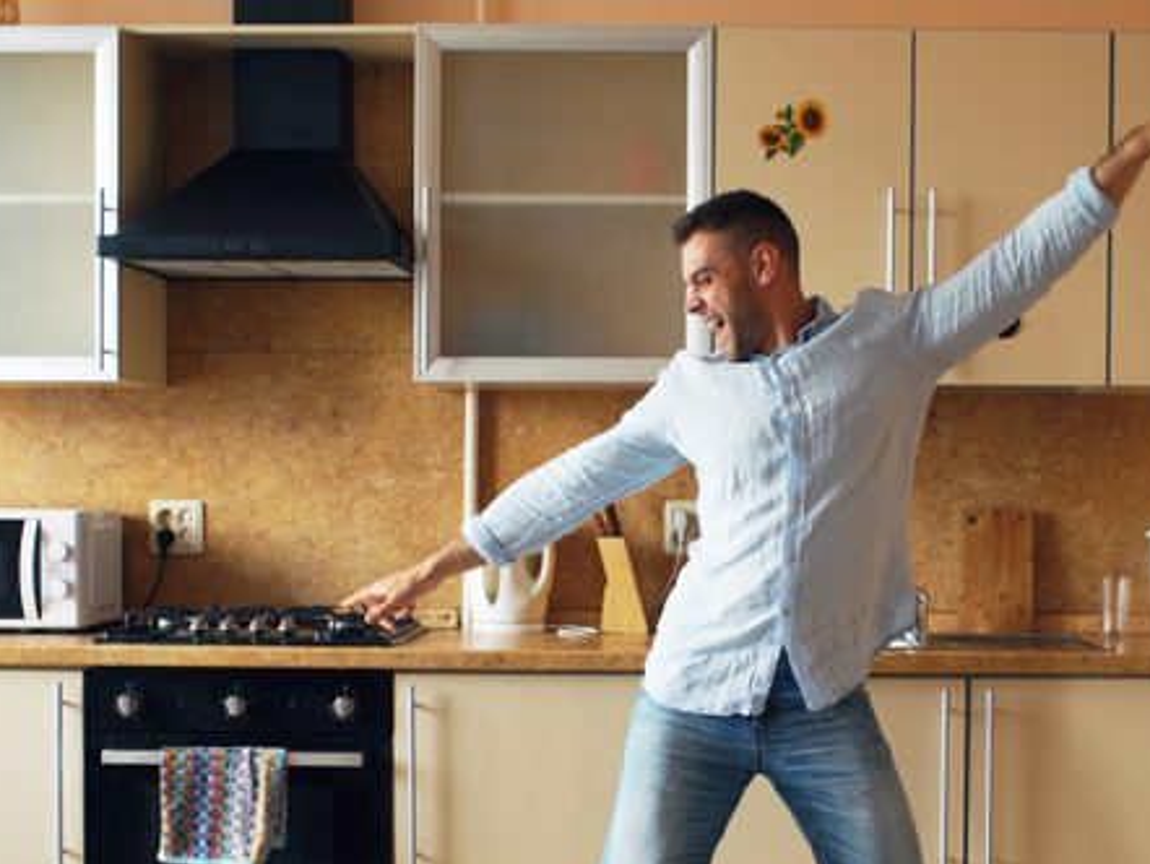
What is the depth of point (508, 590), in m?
3.547
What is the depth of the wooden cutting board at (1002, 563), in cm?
364.5
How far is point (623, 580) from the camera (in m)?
3.572
